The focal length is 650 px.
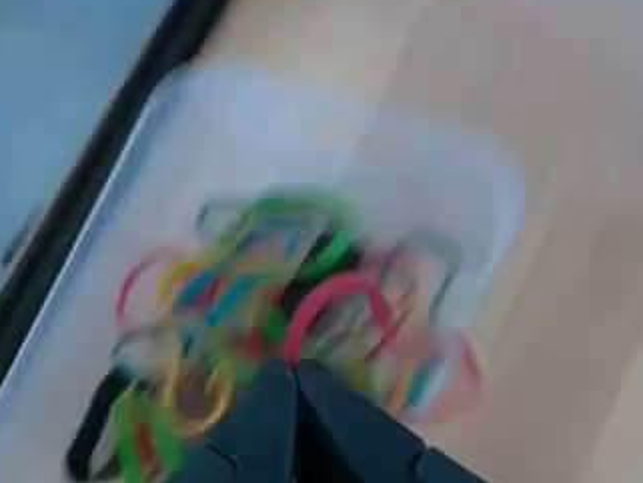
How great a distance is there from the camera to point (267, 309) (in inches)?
11.22

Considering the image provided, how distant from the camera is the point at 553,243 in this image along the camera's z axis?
29.5 cm

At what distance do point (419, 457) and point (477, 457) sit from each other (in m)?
0.21

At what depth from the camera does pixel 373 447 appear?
0.07 m

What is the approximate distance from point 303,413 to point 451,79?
0.873ft

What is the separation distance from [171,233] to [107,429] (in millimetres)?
97

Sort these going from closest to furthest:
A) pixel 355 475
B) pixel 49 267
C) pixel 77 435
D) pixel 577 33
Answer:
1. pixel 355 475
2. pixel 77 435
3. pixel 49 267
4. pixel 577 33

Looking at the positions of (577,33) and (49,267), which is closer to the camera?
(49,267)

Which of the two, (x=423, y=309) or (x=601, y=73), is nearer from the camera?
(x=423, y=309)

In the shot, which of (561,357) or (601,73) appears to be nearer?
(561,357)

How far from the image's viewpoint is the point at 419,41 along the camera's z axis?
0.33m

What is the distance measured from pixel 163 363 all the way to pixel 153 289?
3.9 cm

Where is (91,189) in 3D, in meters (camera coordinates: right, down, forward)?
(-0.117, -0.027, 0.317)

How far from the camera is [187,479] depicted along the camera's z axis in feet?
0.21

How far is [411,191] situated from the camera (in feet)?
1.01

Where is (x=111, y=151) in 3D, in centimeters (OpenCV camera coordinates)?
(-10.8, -4.7, 32.4)

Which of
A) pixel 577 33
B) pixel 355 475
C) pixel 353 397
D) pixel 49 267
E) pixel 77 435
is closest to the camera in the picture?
pixel 355 475

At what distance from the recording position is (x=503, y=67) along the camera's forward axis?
32.5 cm

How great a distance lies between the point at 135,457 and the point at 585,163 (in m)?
0.23

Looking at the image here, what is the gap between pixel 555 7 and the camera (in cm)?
33.3

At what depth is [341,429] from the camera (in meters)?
0.08

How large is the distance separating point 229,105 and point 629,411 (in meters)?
0.22

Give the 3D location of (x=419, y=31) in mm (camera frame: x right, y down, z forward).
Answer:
(46, -102, 335)
